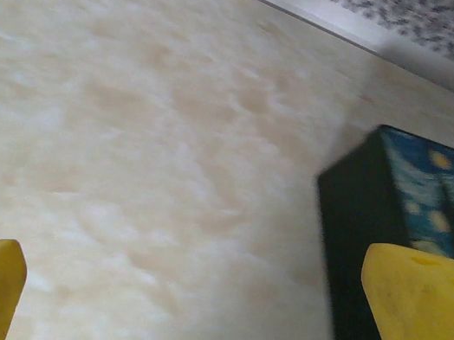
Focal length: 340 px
Q1. How far off is the dark-blue swirly-painted box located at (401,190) from whoever took this picture? (Unit: millimeters)
A1. The camera is 239 millimeters from the dark-blue swirly-painted box.

Q2. Relative to the TCP, is the dark-blue swirly-painted box off to the right? Yes or no?
A2. yes

